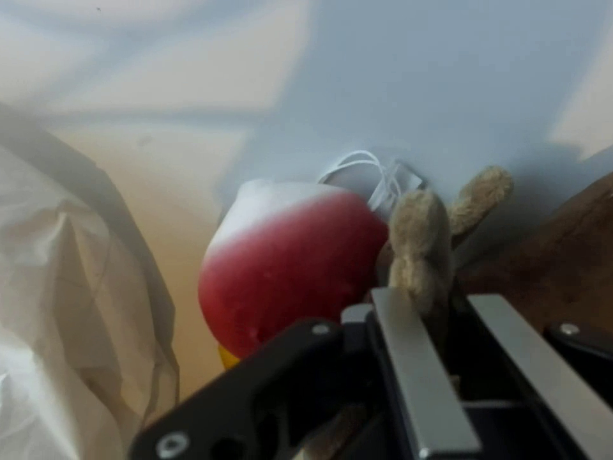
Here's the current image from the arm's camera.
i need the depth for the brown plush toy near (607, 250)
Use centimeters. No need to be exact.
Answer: 16 cm, roughly.
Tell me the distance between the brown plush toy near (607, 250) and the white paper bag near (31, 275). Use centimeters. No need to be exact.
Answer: It comes to 21 cm.
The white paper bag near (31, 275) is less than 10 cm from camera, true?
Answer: no
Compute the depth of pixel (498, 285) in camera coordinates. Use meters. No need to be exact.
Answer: About 0.17 m.
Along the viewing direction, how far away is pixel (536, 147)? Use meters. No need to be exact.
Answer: 0.19 m.
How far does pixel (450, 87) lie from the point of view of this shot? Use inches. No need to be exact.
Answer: I'd estimate 7 in.
